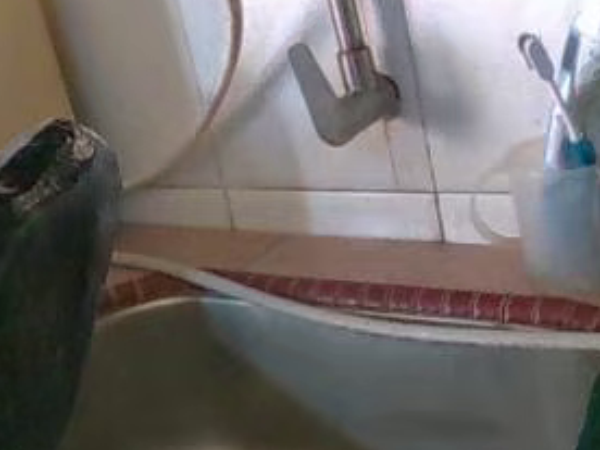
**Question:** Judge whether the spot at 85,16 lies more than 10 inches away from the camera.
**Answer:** yes

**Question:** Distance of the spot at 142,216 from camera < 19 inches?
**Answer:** no

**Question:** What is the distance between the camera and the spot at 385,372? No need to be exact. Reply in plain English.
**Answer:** It's roughly 22 inches from the lens.

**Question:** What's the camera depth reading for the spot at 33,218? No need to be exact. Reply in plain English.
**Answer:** 3 inches.

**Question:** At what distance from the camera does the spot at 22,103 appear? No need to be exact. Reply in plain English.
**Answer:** 27 inches, roughly.

